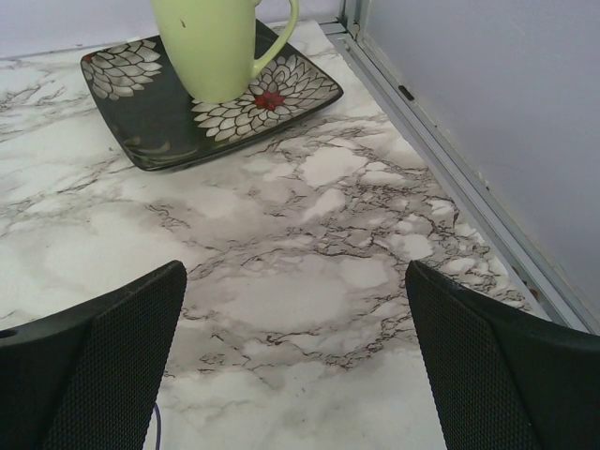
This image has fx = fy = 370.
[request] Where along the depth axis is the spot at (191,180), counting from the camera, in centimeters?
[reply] 29.6 cm.
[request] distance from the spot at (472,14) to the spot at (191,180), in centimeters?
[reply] 29.2 cm.
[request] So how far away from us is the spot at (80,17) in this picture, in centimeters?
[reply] 43.3 cm.
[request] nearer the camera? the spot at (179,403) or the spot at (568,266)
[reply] The spot at (179,403).
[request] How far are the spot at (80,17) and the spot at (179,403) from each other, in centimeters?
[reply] 46.2 cm.
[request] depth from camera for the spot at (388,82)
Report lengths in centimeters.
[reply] 46.3 cm.
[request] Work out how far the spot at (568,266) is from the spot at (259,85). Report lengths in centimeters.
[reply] 31.6 cm.
